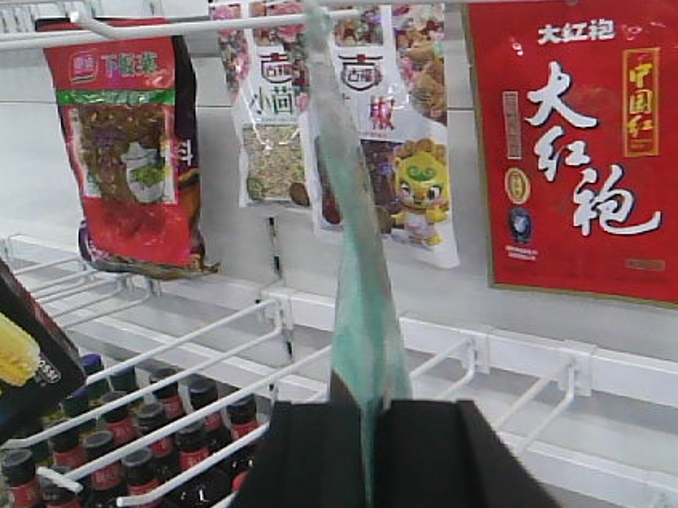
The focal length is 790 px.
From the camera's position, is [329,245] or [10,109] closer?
[329,245]

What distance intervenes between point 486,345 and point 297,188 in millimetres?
205

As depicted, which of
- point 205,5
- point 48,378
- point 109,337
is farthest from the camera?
point 109,337

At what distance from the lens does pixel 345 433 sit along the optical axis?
4.05 inches

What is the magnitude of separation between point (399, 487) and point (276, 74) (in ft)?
1.919

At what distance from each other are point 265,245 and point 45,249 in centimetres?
39.0

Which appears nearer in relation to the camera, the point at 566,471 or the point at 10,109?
the point at 566,471

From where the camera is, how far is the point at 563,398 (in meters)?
0.634

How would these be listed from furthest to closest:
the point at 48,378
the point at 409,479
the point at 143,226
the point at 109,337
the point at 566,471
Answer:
the point at 109,337
the point at 143,226
the point at 566,471
the point at 48,378
the point at 409,479

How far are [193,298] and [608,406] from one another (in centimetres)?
46.1

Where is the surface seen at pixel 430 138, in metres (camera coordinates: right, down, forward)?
(0.061, -0.077, 0.525)

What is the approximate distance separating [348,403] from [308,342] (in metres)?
0.713

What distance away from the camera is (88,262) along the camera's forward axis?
2.869 feet

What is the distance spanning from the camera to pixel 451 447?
10.3cm

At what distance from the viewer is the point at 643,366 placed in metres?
0.569

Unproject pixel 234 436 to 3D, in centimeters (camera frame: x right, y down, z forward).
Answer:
(-11.3, 20.0, 87.2)

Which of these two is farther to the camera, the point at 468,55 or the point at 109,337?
the point at 109,337

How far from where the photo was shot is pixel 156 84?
70.8 cm

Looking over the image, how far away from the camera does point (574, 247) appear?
0.544 m

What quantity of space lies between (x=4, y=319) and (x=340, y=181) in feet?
0.961

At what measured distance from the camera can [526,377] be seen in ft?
2.159

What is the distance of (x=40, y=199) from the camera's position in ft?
3.511

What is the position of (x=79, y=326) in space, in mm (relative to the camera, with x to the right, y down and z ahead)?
(-341, 95, 1062)
